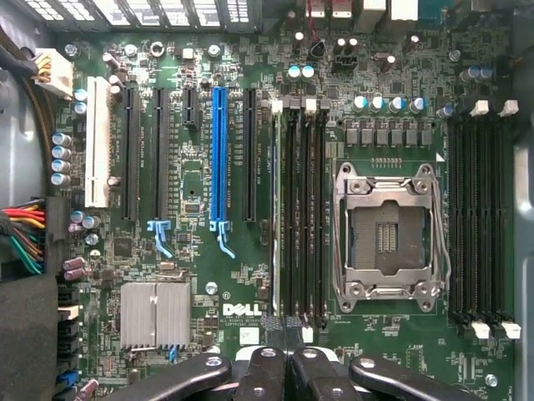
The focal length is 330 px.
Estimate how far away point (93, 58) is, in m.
0.23
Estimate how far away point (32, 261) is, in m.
0.20
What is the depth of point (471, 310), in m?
0.23
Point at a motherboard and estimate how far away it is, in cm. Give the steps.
Location: (282, 173)
Edge pixels: (71, 214), (505, 208)
Size in pixels = √((505 - 71)² + (214 - 208)²) = 434 px
Actual size ≈ 30.2 cm
Distance = focal length × actual size / size in pixels = 330 × 30.2 / 434 = 23.0 cm
